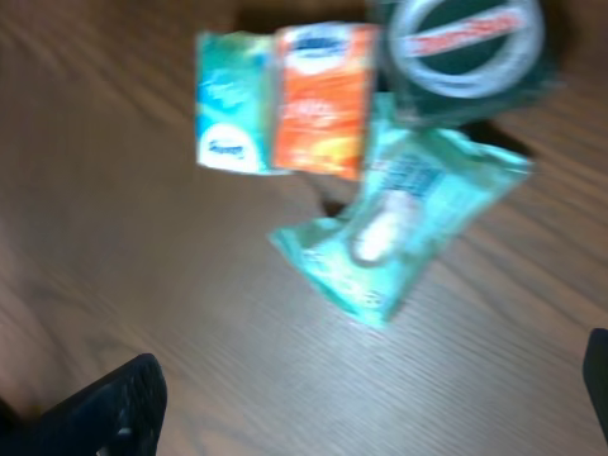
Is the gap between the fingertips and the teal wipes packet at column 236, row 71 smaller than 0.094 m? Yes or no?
No
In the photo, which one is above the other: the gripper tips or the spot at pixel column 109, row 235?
The spot at pixel column 109, row 235
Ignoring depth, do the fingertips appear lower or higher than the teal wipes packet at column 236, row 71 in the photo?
Lower
